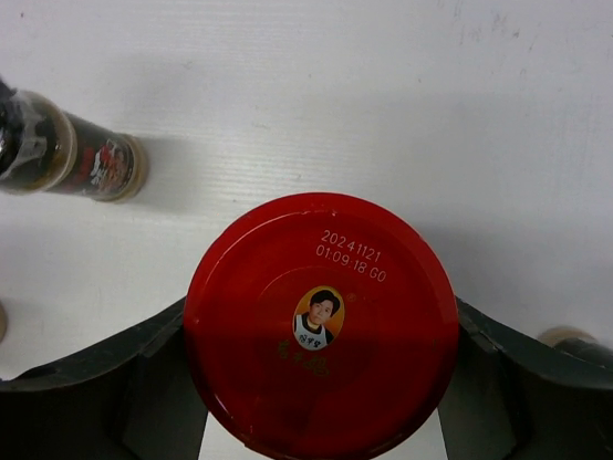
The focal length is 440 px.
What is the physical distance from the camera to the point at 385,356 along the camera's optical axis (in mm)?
96

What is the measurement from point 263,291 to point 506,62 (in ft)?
0.677

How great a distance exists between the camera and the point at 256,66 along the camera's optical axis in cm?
24.0

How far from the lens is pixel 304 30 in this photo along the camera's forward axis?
238 mm

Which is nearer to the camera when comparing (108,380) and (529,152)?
(108,380)

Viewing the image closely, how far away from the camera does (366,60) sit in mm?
236

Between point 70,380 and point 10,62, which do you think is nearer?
point 70,380

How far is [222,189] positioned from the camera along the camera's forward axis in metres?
0.242

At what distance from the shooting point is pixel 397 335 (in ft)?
0.315

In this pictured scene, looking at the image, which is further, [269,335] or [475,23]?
[475,23]

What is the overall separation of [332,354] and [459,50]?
200 millimetres

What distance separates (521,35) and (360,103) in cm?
9.5

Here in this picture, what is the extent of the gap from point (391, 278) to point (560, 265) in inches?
7.16

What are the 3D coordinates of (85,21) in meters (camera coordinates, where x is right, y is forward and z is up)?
(-0.123, 0.245, 0.116)

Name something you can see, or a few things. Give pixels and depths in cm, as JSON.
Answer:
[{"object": "loose red-lidded jar", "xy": [322, 338], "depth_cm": 9.7}]

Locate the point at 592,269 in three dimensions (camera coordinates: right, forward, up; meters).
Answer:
(0.156, 0.231, -0.021)

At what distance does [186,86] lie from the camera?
0.242 m

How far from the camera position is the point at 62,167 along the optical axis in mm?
174
